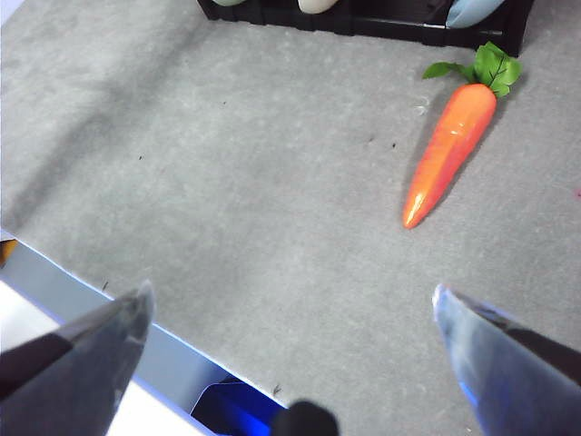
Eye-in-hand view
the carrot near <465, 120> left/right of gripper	Right
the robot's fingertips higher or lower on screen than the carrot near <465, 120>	Lower
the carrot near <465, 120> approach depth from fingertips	240 millimeters
